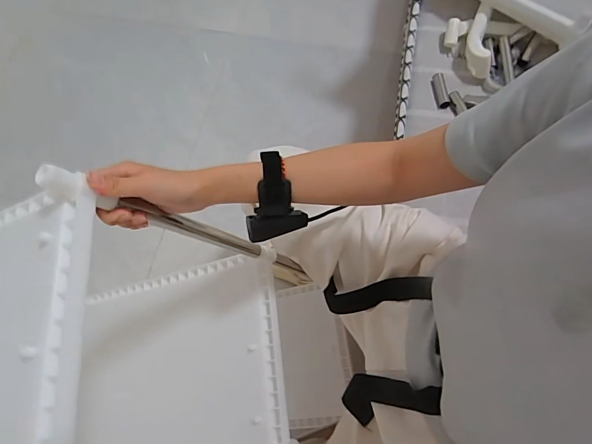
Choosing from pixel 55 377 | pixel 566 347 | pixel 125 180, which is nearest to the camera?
pixel 566 347

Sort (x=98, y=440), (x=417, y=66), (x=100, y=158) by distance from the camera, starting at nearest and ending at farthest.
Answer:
(x=98, y=440)
(x=417, y=66)
(x=100, y=158)

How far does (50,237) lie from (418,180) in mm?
347

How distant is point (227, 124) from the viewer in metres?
1.345

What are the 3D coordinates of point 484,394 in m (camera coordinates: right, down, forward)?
(0.130, 0.119, 0.264)

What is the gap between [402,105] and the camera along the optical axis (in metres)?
0.797

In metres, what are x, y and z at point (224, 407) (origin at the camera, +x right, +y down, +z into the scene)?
(-0.101, 0.262, 0.546)

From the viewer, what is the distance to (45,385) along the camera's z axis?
29.2cm

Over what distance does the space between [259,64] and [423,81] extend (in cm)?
80.4

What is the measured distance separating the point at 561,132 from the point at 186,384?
565mm

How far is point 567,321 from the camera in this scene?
200 mm

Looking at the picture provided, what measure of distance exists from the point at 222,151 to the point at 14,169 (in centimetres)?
78.0

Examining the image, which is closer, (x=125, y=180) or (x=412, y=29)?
(x=125, y=180)

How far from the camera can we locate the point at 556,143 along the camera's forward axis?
0.759 ft

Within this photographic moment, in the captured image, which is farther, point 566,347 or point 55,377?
point 55,377

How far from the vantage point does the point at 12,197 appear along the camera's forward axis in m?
1.439

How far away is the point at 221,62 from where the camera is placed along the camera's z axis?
4.666ft

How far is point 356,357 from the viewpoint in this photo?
1.952 ft

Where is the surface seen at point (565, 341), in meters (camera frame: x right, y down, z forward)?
(0.142, 0.063, 0.202)

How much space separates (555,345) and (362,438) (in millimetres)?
387

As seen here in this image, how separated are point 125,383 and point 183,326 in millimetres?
151

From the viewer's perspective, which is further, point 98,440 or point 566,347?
point 98,440

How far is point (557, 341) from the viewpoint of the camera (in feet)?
0.675
